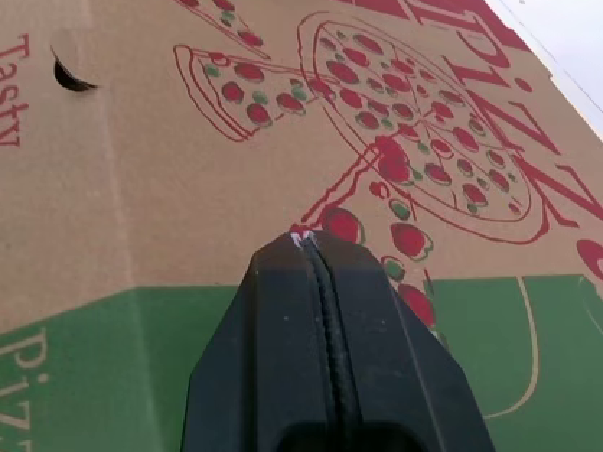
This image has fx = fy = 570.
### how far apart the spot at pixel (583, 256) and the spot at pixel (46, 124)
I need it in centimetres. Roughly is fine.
16cm

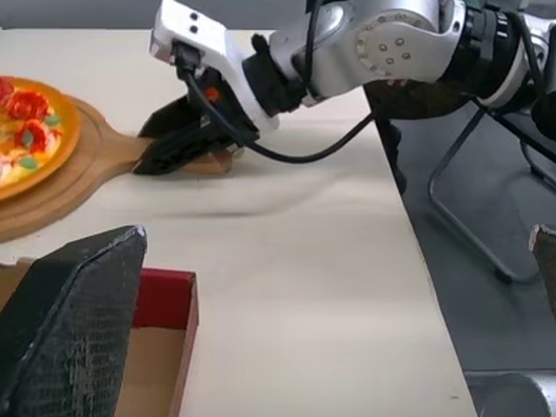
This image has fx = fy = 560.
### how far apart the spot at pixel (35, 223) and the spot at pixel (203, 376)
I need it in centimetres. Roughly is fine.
17cm

